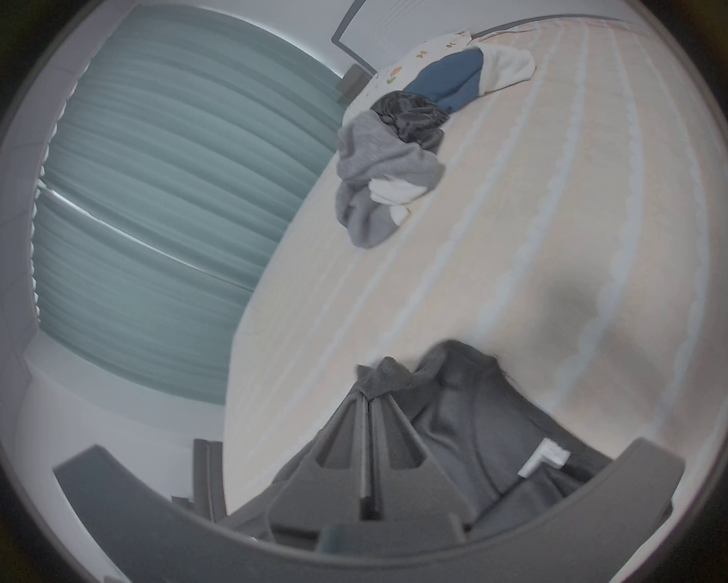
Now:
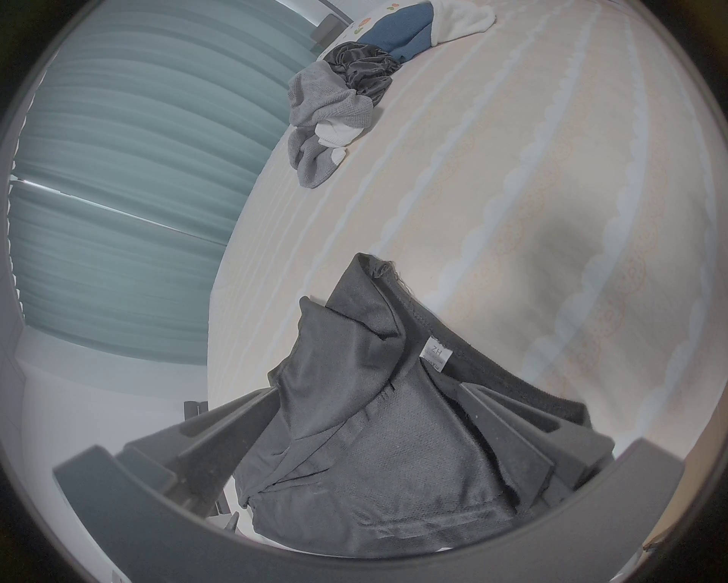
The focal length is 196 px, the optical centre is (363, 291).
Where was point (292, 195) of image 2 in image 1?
[338, 252]
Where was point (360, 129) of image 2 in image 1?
[424, 187]
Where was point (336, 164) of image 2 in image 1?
[397, 224]
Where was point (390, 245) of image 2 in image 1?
[492, 334]
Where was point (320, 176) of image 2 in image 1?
[378, 236]
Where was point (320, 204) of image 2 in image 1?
[381, 268]
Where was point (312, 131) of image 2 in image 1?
[363, 185]
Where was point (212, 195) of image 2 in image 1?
[242, 239]
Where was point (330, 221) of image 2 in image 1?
[399, 292]
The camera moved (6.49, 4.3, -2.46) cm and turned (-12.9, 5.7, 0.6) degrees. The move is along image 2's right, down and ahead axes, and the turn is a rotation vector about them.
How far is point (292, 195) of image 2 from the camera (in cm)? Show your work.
In image 1: (338, 252)
Lens distortion: too large to triangulate
Depth by eye ≈ 39.4 cm
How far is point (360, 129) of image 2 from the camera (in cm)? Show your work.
In image 1: (424, 187)
Lens distortion: too large to triangulate
Depth by eye ≈ 24.3 cm
